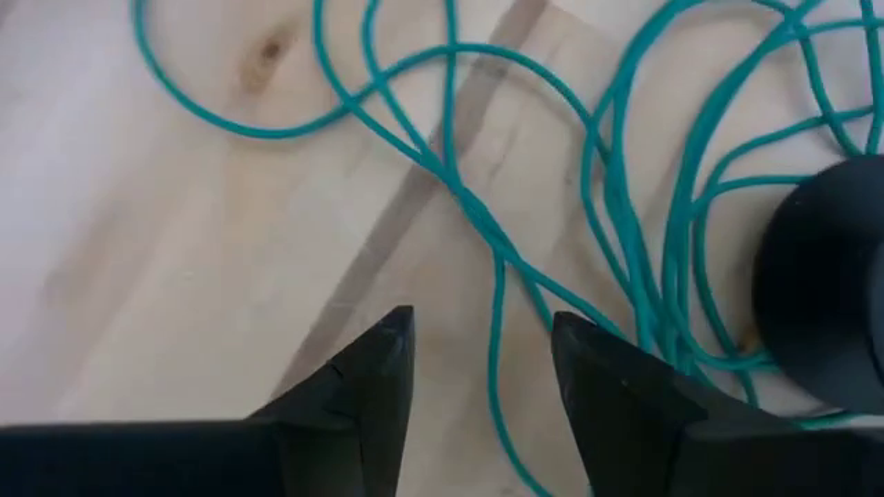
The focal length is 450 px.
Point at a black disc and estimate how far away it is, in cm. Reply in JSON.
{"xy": [818, 282], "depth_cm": 10.2}
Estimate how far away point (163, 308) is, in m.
0.117
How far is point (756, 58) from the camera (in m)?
0.131
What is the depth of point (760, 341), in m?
0.122
